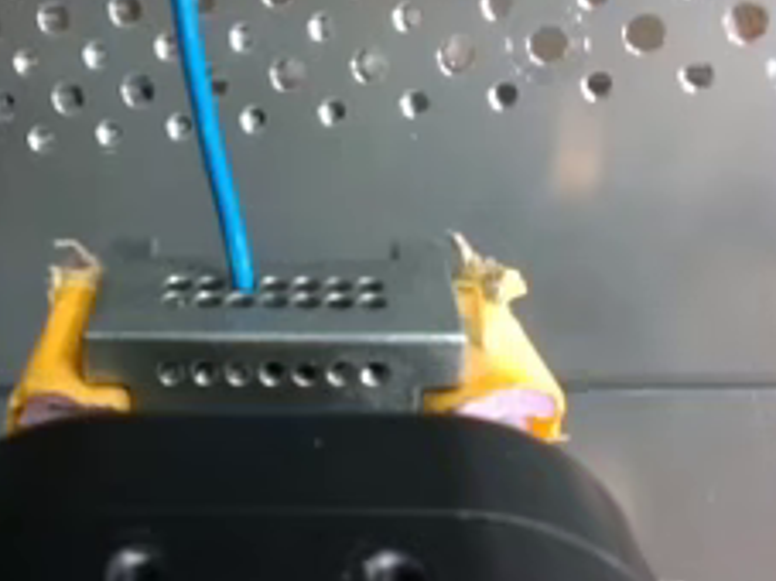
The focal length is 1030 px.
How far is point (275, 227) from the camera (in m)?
0.280
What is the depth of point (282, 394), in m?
0.115
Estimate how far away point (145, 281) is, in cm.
12.2
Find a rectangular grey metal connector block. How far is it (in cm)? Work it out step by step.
Position in the image: (340, 340)
Edge pixels: (87, 328), (463, 328)
Size in pixels = 463 - 87 = 376 px
True size: about 4.2 cm
Depth = focal length * true size / size in pixels = 1030 * 4.2 / 376 = 11.5 cm
